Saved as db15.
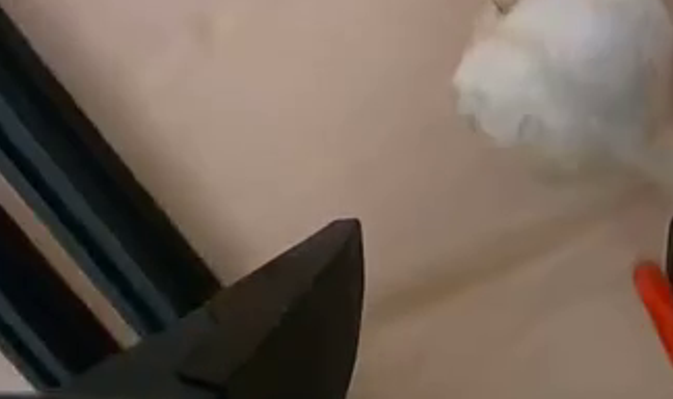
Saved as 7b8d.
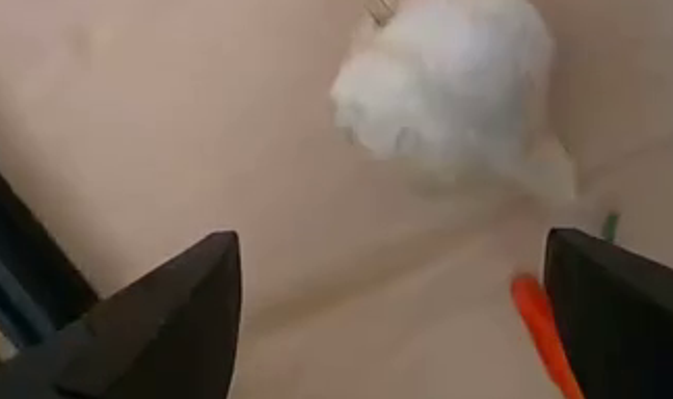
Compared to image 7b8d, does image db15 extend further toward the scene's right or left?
Left.
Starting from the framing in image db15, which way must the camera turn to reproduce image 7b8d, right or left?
Right.
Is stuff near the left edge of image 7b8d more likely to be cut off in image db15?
No.
